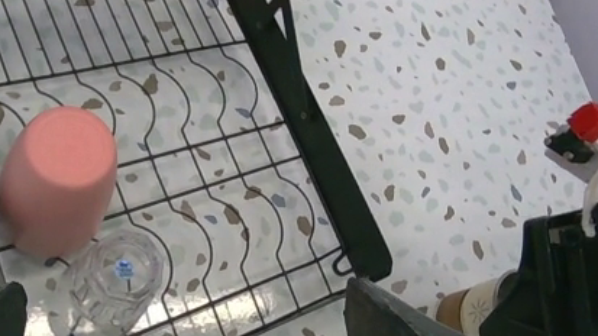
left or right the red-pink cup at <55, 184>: left
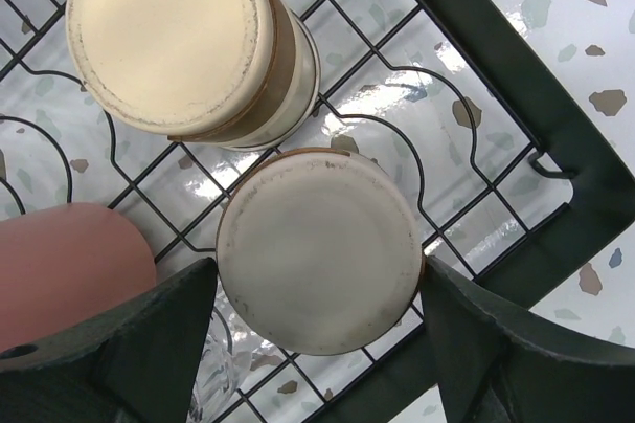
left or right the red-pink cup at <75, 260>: left
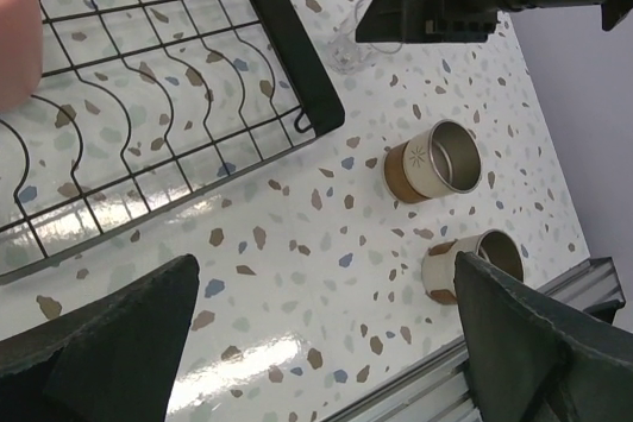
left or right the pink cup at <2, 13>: left
